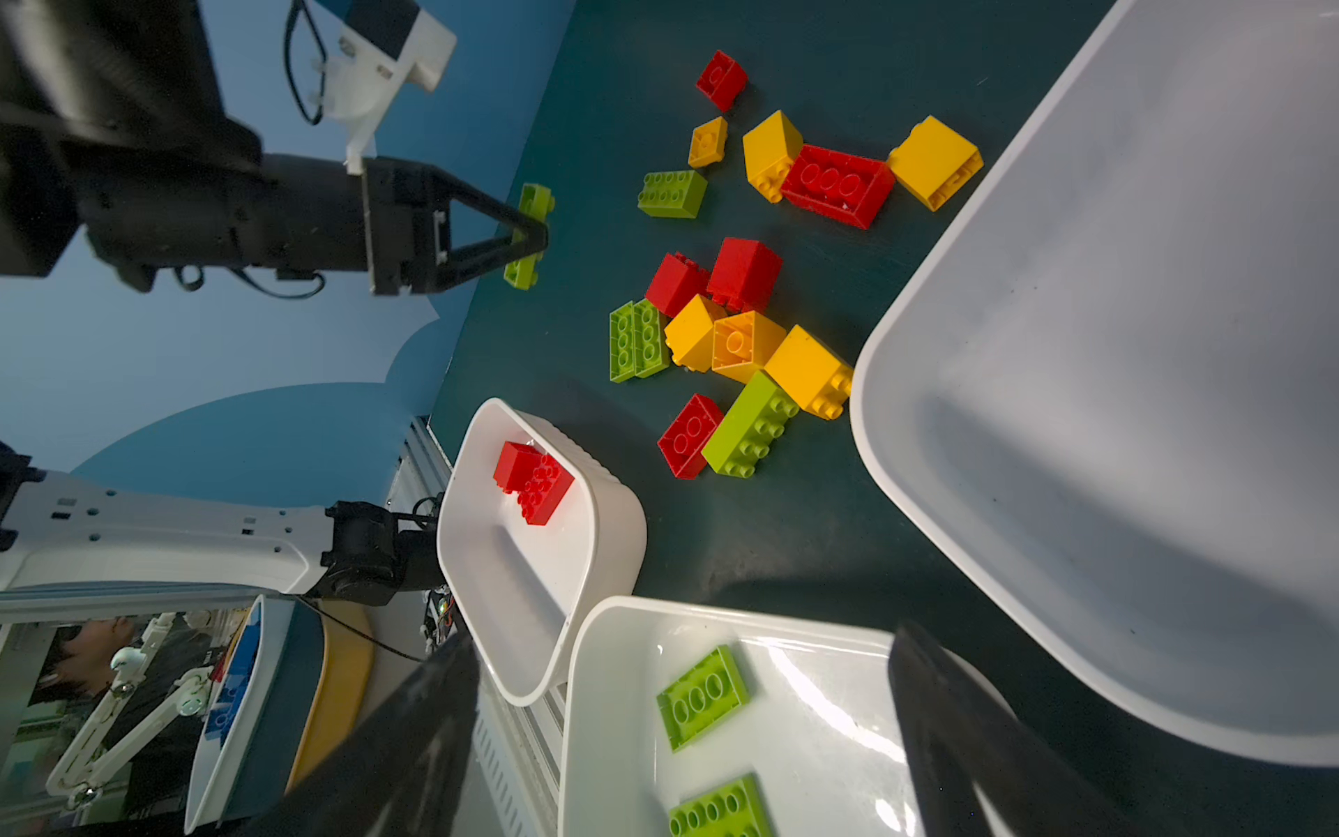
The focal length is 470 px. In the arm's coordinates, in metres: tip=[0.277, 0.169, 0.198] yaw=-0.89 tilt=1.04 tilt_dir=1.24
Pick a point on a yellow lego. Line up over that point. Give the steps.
Yellow lego: at (936, 158)
Going straight down, the gripper lands at: (930, 602)
Error right in the picture: about 0.045 m
Error up in the picture: about 0.210 m
Picture right, in the arm's axes = (cos(yaw), sin(yaw)) = (cos(-0.89), sin(-0.89)) = (0.629, -0.777)
Picture up, in the arm's axes = (-sin(yaw), cos(yaw)) = (0.777, 0.629)
Move = error right * picture right + error up * picture up = 0.045 * (0.629, -0.777) + 0.210 * (0.777, 0.629) = (0.191, 0.097) m
Goal = tip + move = (0.277, 0.169) + (0.191, 0.097) = (0.468, 0.266) m
Length of the move = sqrt(0.191^2 + 0.097^2) = 0.214 m
Already lined up (within 0.02 m)? 0.214 >= 0.02, so no
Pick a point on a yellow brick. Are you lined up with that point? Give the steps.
Yellow brick: at (774, 144)
Going straight down, the gripper lands at: (930, 602)
Error right in the picture: about -0.041 m
Error up in the picture: about 0.269 m
Picture right, in the arm's axes = (cos(yaw), sin(yaw)) = (cos(-0.89), sin(-0.89)) = (0.629, -0.777)
Picture up, in the arm's axes = (-sin(yaw), cos(yaw)) = (0.777, 0.629)
Move = error right * picture right + error up * picture up = -0.041 * (0.629, -0.777) + 0.269 * (0.777, 0.629) = (0.183, 0.201) m
Goal = tip + move = (0.277, 0.169) + (0.183, 0.201) = (0.460, 0.370) m
Length of the move = sqrt(0.183^2 + 0.201^2) = 0.272 m
Lined up (within 0.02 m)? 0.272 >= 0.02, so no
